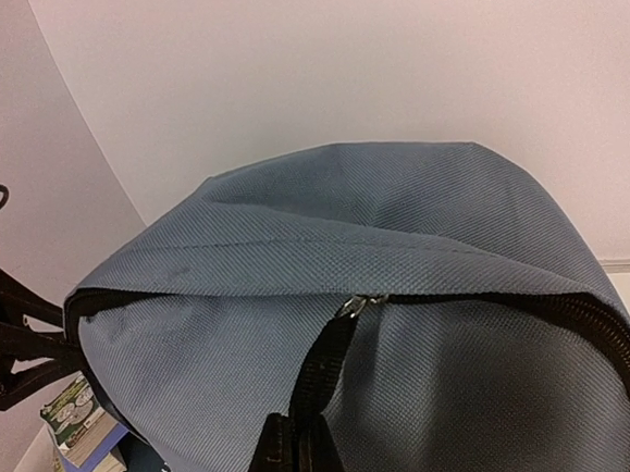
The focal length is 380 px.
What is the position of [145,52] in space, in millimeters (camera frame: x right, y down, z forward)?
(-295, -321, 556)

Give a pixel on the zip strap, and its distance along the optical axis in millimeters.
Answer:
(322, 374), 106 millimeters

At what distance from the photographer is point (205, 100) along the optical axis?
23.00 inches

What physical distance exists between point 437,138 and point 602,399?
0.446 m

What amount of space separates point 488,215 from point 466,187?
17 millimetres

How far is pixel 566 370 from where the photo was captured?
0.100 meters

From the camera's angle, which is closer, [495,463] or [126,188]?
[495,463]

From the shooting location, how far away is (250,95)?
0.550 m

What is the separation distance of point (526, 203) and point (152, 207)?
827 millimetres

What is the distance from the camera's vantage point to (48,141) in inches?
25.12

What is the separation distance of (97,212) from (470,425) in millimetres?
863

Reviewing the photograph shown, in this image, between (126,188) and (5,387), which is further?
(126,188)

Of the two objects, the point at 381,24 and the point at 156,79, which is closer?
the point at 381,24

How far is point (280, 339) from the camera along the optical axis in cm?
11.9

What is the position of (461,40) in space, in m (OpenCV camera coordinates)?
(0.181, -0.240, 0.395)

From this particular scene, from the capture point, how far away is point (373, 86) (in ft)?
1.565

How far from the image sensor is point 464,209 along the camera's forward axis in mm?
141

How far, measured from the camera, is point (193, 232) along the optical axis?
125 millimetres
